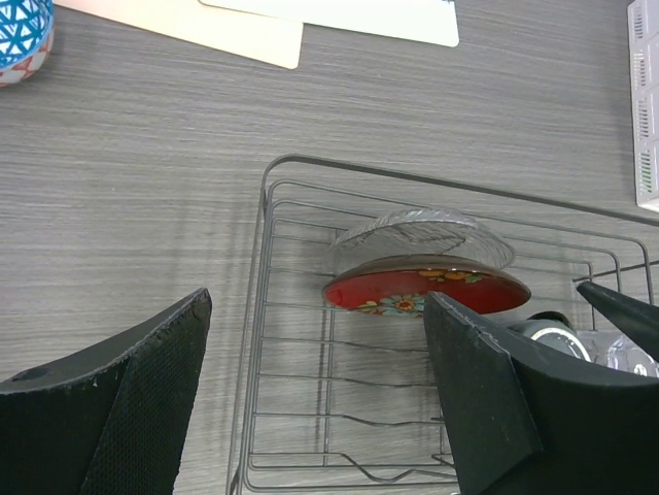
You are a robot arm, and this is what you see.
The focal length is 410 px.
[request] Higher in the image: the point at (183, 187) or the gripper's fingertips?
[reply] the point at (183, 187)
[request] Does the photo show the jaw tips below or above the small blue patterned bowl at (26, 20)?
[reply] below
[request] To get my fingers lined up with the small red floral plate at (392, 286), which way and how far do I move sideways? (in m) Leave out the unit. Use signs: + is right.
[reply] 0.049
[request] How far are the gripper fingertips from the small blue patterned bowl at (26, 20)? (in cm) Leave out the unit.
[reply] 34.0
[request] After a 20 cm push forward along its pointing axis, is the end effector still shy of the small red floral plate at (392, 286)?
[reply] nope
